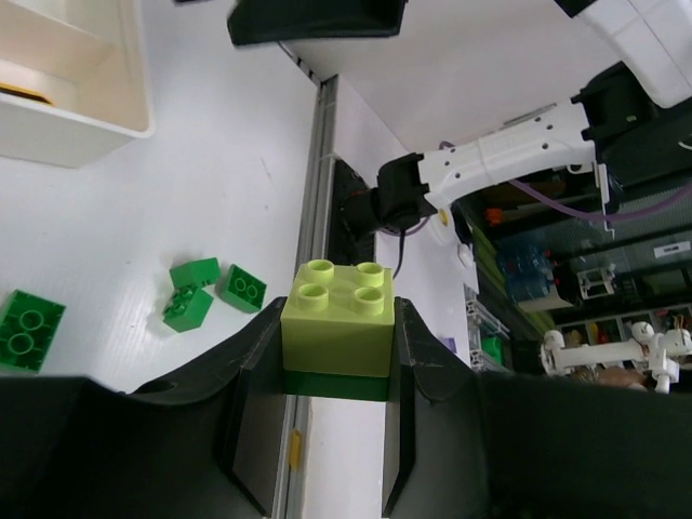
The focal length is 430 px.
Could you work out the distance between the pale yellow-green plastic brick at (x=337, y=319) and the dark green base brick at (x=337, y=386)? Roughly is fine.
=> The distance is about 2 cm.
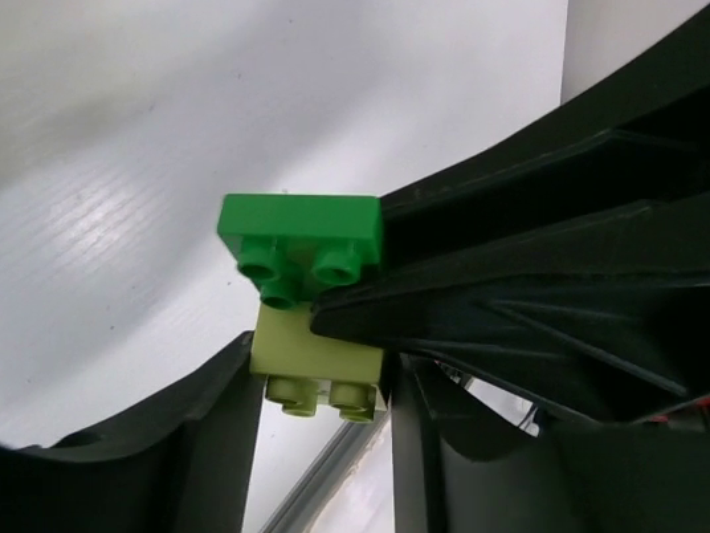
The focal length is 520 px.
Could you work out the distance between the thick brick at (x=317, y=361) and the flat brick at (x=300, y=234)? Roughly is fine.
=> The distance is about 4 cm.
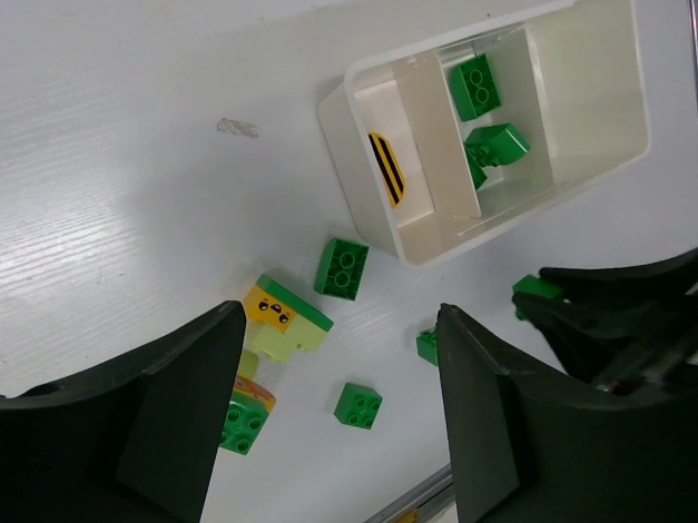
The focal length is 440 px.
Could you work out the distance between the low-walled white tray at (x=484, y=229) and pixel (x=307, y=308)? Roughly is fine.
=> The distance is about 15 cm.
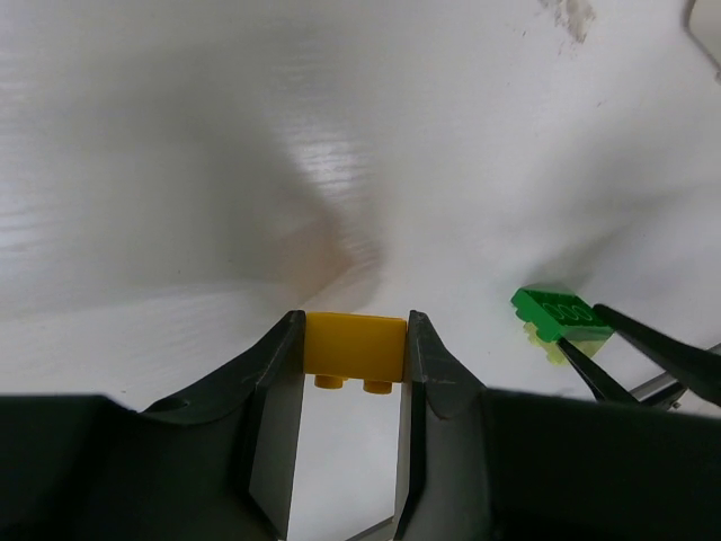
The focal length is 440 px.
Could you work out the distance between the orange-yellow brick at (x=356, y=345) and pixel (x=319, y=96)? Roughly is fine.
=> The distance is about 7 cm.
